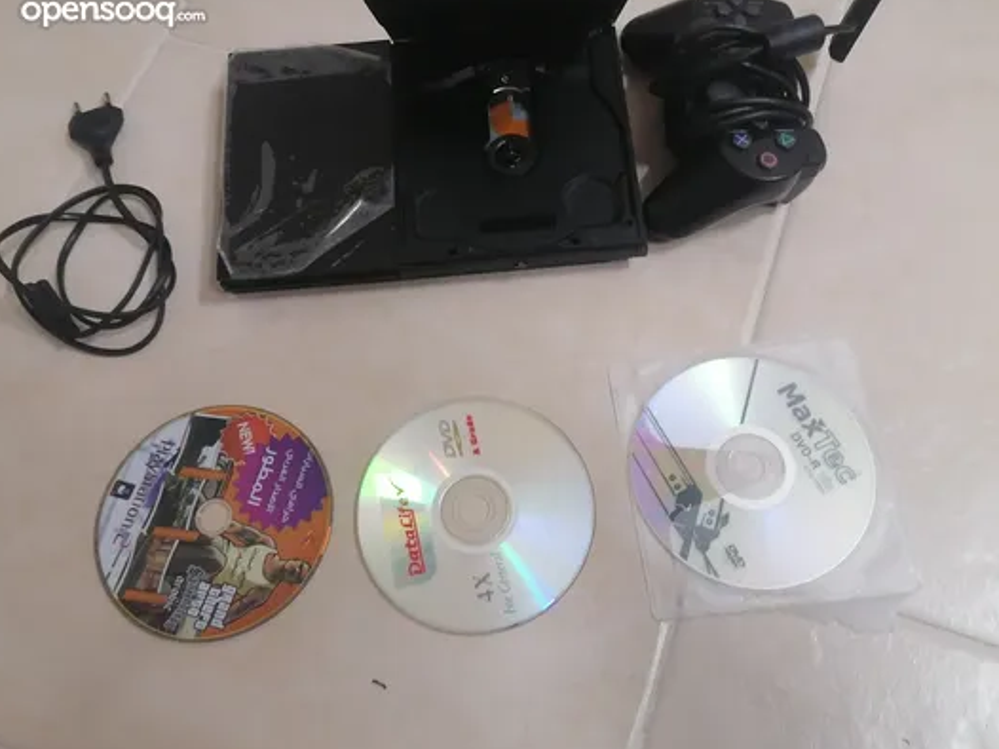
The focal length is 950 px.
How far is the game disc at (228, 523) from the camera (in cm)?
47.7
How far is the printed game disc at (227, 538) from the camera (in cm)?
47.7
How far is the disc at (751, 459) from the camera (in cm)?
47.3
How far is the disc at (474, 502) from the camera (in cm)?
47.2
